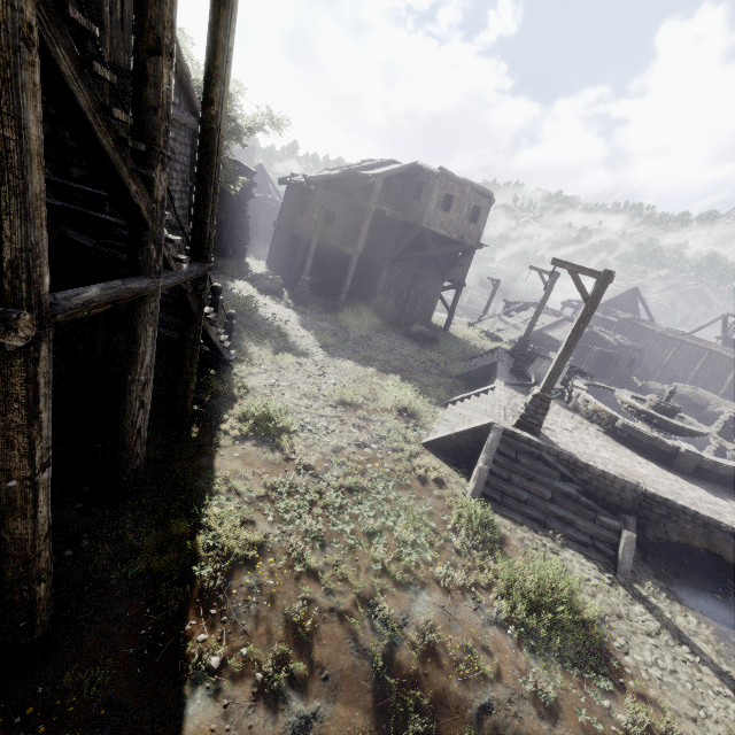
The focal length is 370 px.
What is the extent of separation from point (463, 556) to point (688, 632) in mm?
4920

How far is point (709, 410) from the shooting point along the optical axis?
1006 inches

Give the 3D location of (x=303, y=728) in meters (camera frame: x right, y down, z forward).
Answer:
(-0.80, 4.53, 4.61)

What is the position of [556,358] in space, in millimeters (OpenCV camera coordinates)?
(5273, -240, 10258)

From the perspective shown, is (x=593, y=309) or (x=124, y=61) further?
(x=593, y=309)

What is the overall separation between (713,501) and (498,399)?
20.7 ft

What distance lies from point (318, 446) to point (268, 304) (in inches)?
439

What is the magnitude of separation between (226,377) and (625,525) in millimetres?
11408

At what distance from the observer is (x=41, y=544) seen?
3.95 meters

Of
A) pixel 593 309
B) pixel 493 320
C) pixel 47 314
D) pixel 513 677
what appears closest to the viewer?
pixel 47 314

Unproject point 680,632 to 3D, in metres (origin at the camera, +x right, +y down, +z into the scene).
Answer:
(6.42, 5.43, 7.54)

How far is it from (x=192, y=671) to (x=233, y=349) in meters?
9.66

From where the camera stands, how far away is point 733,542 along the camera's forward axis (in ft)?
29.7

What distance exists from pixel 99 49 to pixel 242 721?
751cm

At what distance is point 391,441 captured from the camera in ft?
35.1

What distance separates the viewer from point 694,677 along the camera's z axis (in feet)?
21.8

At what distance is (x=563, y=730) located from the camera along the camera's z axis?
526cm

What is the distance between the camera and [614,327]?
37.7 metres

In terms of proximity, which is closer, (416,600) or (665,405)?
(416,600)

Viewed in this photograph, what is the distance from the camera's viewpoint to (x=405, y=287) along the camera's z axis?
82.2 feet

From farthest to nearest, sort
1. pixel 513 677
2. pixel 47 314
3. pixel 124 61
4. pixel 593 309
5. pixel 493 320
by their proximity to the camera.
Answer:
1. pixel 493 320
2. pixel 593 309
3. pixel 124 61
4. pixel 513 677
5. pixel 47 314

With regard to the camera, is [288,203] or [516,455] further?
[288,203]

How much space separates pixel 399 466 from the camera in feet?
31.8
